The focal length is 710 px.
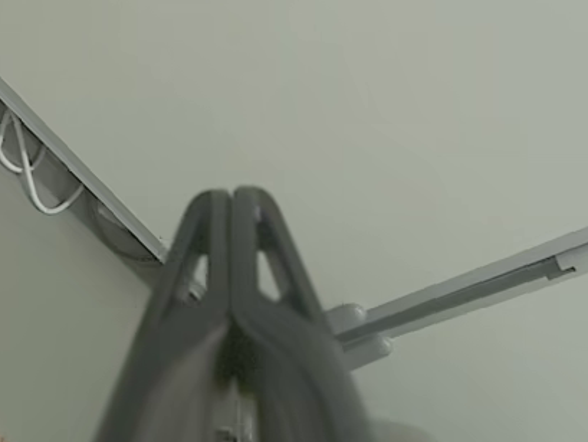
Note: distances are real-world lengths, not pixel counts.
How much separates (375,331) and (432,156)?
1.021ft

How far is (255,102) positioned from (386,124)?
0.146m

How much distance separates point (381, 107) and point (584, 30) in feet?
0.701

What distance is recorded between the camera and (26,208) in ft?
2.668

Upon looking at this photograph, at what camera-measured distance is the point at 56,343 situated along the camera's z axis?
0.776 metres

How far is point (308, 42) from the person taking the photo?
70.8 cm

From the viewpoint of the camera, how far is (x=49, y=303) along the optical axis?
79.2 cm

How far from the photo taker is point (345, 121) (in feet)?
2.534

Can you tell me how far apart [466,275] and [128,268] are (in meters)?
0.445

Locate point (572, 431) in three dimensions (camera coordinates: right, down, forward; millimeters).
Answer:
(426, 319, 1121)

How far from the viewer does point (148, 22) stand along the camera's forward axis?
0.694 m

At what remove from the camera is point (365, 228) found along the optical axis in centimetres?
87.3

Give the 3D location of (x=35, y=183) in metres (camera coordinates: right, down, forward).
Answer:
(-0.318, -0.046, 0.844)

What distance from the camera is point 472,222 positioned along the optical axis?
86.4 centimetres

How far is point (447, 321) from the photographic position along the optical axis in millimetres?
989

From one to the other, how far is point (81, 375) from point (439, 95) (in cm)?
50.1

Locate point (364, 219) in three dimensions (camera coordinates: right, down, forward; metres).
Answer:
(0.086, -0.003, 0.863)
